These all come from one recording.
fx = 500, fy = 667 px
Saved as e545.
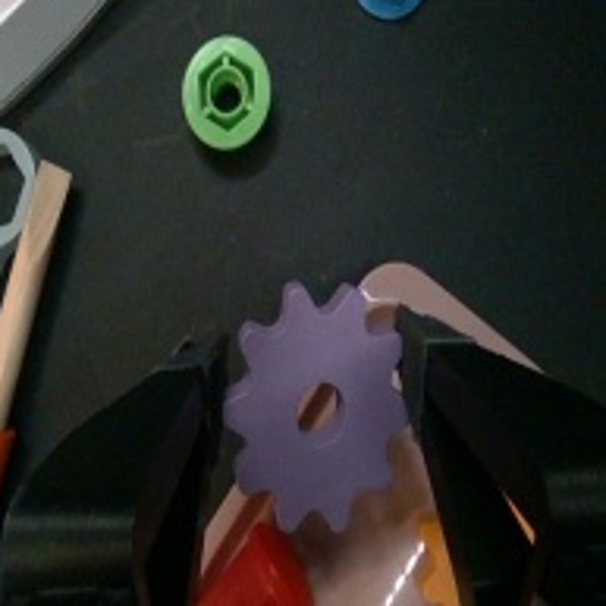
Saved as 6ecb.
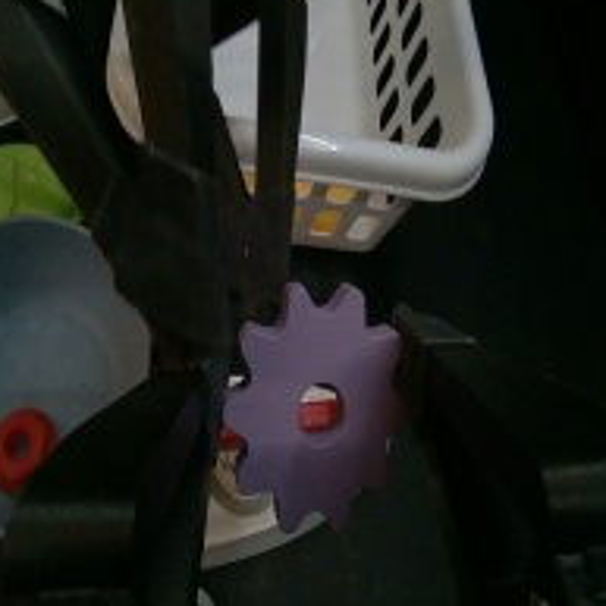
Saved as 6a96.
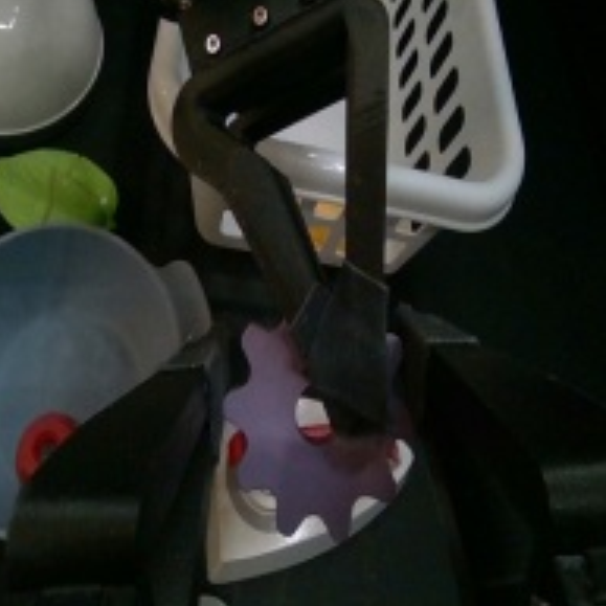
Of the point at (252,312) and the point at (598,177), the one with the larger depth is the point at (598,177).
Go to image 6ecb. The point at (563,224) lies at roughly 16.3 inches from the camera.
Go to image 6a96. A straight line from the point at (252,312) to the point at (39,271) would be 5.0 inches long.
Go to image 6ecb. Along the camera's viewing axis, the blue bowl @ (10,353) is 10.5 inches out.
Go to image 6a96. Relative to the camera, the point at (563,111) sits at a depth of 19.0 inches.
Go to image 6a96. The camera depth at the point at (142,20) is 14.9 inches.
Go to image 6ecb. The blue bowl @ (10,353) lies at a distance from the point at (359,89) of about 11.2 inches.
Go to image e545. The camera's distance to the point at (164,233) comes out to 7.2 inches.
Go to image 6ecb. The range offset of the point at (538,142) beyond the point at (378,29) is 2.4 inches.
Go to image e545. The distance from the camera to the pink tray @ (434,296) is 6.9 inches.
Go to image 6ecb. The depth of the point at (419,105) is 12.6 inches.
